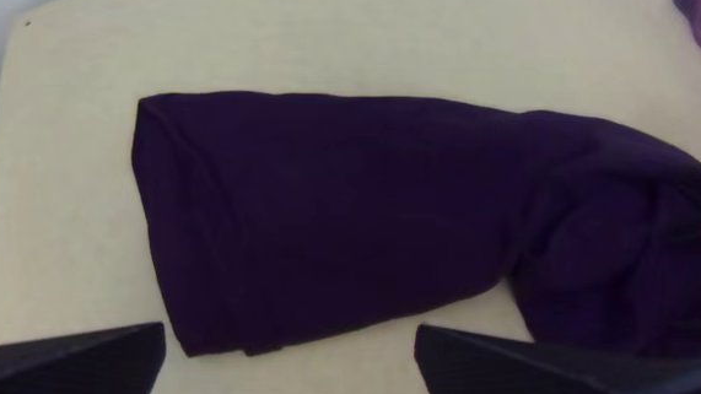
Measured from the camera, the point at (483, 325) is 0.283 meters away.
The distance from the point at (483, 325) to the point at (414, 295) is 0.063 meters.
Seen from the camera, the point at (252, 386) lies at a depth of 0.250 meters.
In camera coordinates, the point at (120, 152) has a depth of 0.303 meters.
